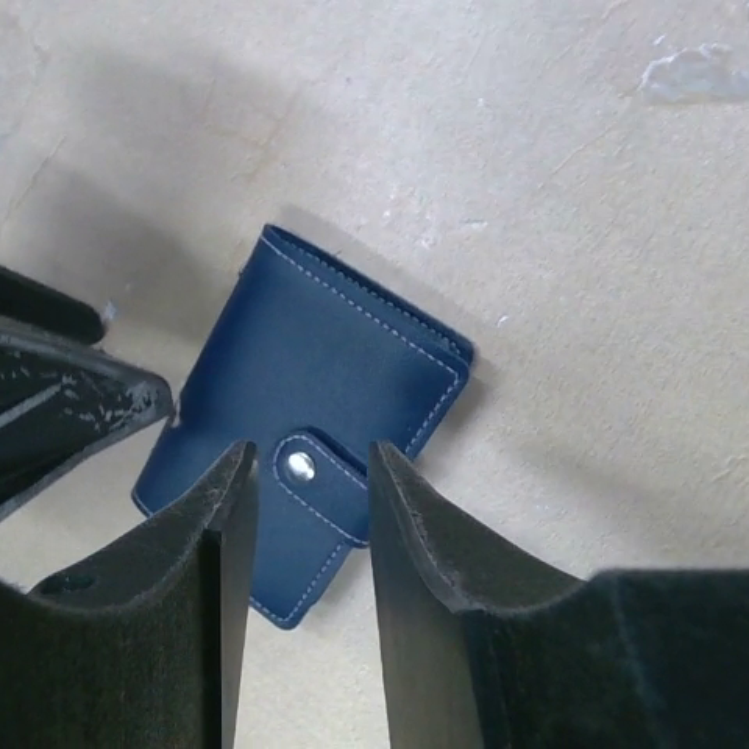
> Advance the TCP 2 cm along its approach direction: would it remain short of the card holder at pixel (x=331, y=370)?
yes
